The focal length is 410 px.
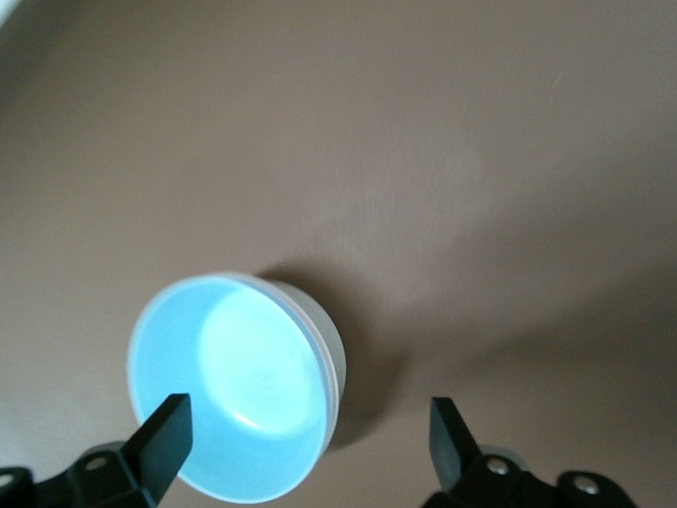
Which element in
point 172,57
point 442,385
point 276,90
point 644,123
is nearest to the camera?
point 644,123

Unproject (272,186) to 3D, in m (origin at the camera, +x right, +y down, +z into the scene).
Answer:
(-0.044, -0.044, 0.263)

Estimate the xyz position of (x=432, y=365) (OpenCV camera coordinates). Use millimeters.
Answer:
(53, 64, 237)

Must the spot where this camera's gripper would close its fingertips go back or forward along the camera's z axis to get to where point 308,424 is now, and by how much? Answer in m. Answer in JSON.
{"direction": "forward", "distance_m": 0.081}

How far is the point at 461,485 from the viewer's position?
96mm

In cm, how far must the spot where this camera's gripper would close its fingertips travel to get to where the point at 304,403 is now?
9.1

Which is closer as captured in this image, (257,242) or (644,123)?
(644,123)

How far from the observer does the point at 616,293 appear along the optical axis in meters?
0.201

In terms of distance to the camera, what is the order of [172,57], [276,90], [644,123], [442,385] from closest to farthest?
[644,123]
[442,385]
[276,90]
[172,57]

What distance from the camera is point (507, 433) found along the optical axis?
225 mm

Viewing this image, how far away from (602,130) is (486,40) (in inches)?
2.92

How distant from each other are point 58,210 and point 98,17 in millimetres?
153

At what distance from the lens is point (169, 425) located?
0.428 ft

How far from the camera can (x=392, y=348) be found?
0.801 ft

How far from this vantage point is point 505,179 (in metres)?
0.215

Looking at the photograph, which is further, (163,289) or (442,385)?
(163,289)

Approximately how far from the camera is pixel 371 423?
0.253 meters

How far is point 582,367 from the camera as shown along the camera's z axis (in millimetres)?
209

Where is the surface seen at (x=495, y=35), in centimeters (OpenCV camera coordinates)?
(8.0, -11.4, 21.0)

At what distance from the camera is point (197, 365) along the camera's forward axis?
263 millimetres

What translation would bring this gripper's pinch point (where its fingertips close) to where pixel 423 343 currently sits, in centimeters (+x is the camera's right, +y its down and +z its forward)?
(5.9, -0.9, 7.4)

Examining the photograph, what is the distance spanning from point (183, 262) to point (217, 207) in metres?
0.050

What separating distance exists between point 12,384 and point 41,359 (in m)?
0.052

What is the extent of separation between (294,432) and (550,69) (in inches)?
9.68

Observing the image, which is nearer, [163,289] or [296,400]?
[296,400]

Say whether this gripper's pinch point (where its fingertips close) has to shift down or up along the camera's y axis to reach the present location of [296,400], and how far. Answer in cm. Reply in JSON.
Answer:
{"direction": "down", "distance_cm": 2.9}

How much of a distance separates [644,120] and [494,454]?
0.176 metres
